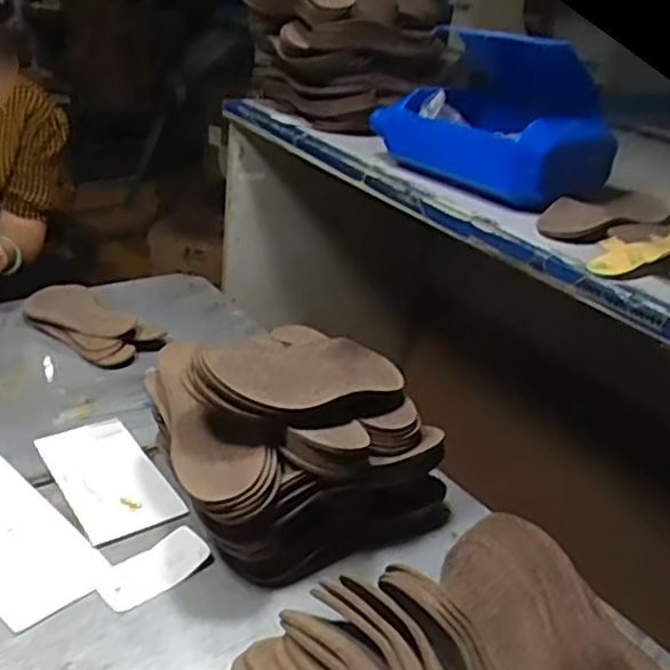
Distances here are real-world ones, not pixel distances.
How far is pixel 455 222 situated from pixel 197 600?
0.461 m

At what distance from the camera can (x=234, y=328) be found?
1132 mm

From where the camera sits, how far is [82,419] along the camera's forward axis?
34.02 inches

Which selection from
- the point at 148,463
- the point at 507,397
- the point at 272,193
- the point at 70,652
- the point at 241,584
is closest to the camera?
the point at 70,652

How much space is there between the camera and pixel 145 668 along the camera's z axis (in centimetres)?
58.4

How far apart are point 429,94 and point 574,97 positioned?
0.628ft

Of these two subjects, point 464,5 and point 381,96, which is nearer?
point 381,96

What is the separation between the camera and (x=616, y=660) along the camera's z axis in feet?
1.888

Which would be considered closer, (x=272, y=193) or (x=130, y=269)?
(x=272, y=193)

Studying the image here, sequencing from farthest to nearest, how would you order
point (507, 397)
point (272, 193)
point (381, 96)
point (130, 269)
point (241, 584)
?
point (130, 269) > point (507, 397) > point (272, 193) > point (381, 96) > point (241, 584)

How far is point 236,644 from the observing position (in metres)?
0.615

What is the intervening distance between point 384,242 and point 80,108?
153.7cm

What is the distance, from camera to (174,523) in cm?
72.3

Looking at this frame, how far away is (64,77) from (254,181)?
154.1cm

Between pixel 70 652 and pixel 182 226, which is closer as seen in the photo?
pixel 70 652

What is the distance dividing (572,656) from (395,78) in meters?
0.789

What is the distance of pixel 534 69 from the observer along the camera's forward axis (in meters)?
0.810

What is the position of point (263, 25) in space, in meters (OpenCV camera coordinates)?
(-0.105, -0.456, 1.045)

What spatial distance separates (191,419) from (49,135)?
767 mm

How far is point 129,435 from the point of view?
851 mm

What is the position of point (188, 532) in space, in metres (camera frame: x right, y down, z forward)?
(-0.147, 0.198, 0.711)

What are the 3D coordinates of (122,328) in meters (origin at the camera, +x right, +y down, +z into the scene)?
(-0.299, -0.009, 0.997)

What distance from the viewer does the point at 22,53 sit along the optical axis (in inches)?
93.78
